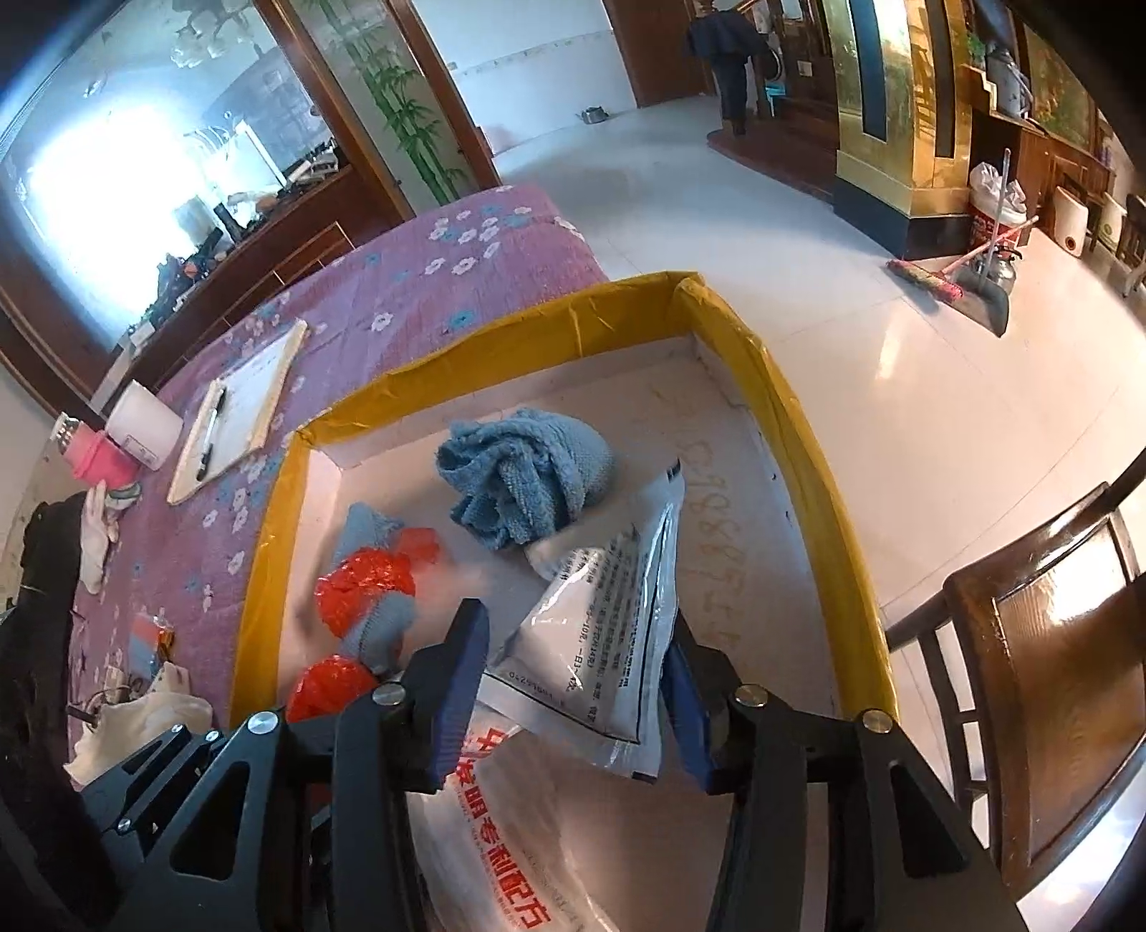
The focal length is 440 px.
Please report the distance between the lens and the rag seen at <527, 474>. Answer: Approx. 14.5cm.
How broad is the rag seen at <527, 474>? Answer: Approx. 5.9cm.
